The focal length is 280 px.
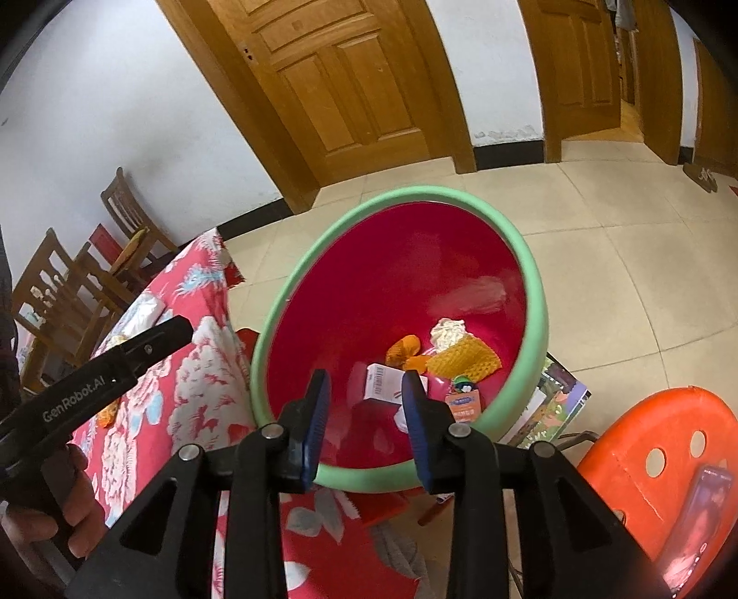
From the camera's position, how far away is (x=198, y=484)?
53 millimetres

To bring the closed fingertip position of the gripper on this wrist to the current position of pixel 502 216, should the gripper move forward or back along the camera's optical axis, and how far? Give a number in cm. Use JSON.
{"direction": "forward", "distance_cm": 4.7}

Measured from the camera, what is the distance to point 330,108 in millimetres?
1159

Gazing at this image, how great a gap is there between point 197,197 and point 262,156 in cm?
58.6

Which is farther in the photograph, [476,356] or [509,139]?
[509,139]

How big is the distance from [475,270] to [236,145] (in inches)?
55.10

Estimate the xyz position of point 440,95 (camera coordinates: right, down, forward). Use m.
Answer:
(0.293, -0.840, 0.880)

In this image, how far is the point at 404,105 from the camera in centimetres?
111.2

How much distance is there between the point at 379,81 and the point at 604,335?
53.08 inches

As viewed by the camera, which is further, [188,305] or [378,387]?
[378,387]

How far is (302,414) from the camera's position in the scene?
0.087 metres

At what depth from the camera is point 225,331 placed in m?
0.249

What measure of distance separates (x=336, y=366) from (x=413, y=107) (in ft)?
4.300

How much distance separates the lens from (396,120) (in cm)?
118.6

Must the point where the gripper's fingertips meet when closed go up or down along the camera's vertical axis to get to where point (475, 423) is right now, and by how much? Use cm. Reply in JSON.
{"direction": "down", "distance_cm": 2.2}

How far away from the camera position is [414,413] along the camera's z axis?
94 millimetres

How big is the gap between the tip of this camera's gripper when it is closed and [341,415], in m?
0.213

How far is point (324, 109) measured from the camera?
3.834 feet

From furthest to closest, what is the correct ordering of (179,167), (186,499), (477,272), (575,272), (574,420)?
(179,167)
(575,272)
(574,420)
(477,272)
(186,499)

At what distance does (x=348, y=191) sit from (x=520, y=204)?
879 millimetres

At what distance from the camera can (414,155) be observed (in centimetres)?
132.6

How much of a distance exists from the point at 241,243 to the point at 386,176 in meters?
0.939

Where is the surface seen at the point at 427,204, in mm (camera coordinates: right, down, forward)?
(54, -89, 237)

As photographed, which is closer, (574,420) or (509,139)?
(574,420)

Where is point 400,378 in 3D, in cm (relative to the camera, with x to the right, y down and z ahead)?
(4.5, 10.0, 38.1)

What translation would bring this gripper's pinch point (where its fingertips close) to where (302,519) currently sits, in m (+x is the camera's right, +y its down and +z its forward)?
(-0.041, 0.095, 0.005)

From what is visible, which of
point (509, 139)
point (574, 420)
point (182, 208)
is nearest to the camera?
point (574, 420)
